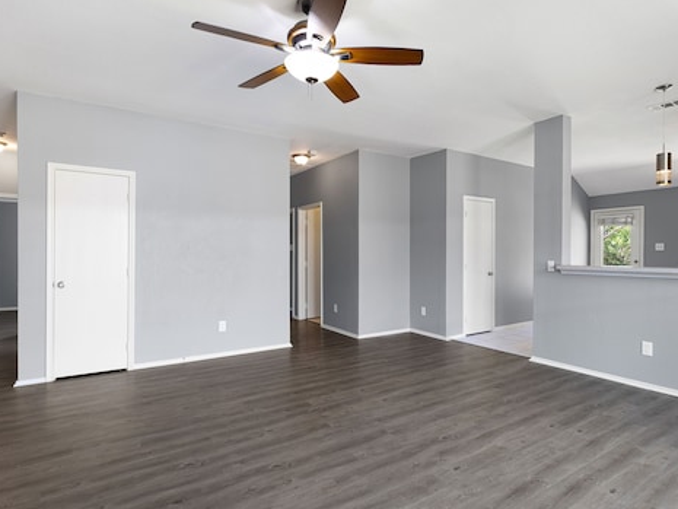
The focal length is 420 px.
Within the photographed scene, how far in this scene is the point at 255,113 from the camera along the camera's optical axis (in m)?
4.33

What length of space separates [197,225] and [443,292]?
3294 mm

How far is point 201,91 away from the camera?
149 inches

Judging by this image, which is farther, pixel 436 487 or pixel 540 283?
pixel 540 283

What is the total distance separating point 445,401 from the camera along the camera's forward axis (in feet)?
10.9

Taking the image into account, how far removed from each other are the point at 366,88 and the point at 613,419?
10.7 ft

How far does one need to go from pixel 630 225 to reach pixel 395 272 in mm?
5139

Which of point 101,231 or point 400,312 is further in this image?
point 400,312

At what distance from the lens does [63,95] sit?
3978mm

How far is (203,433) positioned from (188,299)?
210 cm

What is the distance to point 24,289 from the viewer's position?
12.9 ft

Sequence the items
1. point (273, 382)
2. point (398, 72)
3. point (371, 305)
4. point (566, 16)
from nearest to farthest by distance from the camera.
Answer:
point (566, 16)
point (398, 72)
point (273, 382)
point (371, 305)

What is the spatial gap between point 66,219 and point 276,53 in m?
2.64

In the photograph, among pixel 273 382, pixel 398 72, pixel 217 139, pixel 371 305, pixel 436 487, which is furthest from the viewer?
pixel 371 305

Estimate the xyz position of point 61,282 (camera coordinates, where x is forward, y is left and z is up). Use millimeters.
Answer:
(4086, 2593, -265)

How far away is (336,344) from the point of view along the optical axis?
5.46 meters

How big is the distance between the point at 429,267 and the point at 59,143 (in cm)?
452

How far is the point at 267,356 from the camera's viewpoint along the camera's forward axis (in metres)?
4.86

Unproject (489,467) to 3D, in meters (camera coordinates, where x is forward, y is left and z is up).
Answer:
(2.30, -0.86, -1.21)

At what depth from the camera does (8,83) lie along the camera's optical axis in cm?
372

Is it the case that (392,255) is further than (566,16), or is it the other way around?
(392,255)

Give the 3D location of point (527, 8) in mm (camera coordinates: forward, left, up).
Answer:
(2414, -1119, 1457)

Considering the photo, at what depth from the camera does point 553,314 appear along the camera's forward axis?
437 cm
